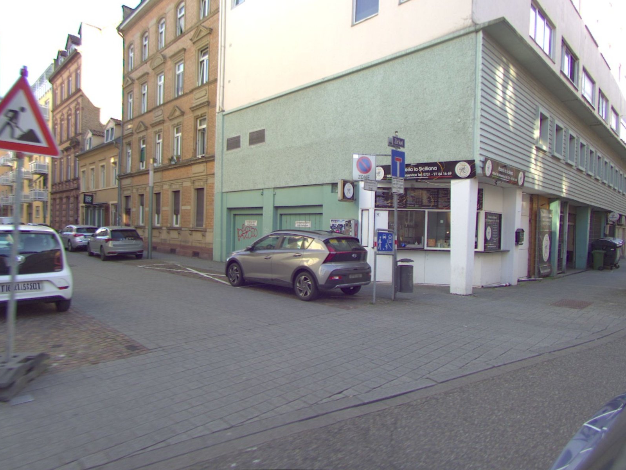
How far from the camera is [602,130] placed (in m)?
19.7

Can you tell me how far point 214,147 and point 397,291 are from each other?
37.0ft

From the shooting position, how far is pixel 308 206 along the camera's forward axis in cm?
1381

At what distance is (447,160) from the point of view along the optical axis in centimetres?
1004

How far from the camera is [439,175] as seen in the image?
10.4 meters

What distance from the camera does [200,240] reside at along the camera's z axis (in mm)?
18315

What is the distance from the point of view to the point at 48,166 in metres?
38.8

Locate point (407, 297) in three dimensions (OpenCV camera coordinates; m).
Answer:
(2.14, 1.38, 9.10)

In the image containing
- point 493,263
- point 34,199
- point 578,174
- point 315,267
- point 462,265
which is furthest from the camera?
point 34,199

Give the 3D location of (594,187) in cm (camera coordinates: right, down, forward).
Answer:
(1300, -212, 1906)

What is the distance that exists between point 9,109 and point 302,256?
19.3ft

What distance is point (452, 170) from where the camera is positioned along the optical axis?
1005 centimetres

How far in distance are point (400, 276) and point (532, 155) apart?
6670 millimetres

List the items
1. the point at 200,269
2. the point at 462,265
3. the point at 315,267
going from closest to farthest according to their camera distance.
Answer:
1. the point at 315,267
2. the point at 462,265
3. the point at 200,269

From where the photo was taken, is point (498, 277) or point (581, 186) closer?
point (498, 277)

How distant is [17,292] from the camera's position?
5.76 m

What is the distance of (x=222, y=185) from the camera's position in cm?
1691

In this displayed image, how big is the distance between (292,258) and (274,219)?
247 inches

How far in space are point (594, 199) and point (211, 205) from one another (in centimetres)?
1782

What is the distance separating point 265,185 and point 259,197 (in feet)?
2.04

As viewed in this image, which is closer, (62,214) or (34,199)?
(62,214)

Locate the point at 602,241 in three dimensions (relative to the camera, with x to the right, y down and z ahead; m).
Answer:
(14.25, 0.29, 20.40)

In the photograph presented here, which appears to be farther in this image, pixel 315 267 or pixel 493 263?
pixel 493 263
